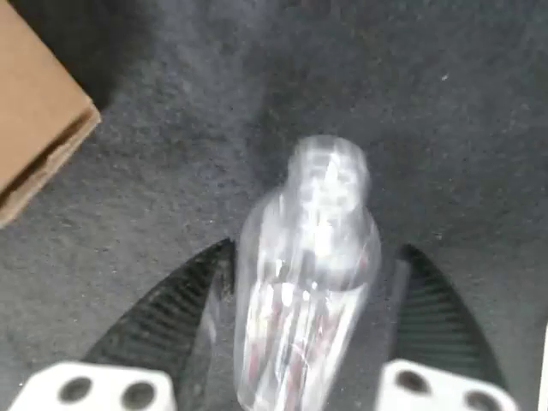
Seen from the camera, which is farther off, the spot at 157,344 or the spot at 197,235? Reply in plain English.
The spot at 197,235 is the more distant one.
What distance separates the spot at 430,311 from the camera? Reply in plain English.
That's 0.096 m.
Find the distance between the spot at 407,170 and the camera. Reply in plain English.
Estimated at 0.117 m.
How far is the cardboard box seen at 34,120 located from the spot at 407,170? Reply in plain English.
About 0.100 m, straight-line.
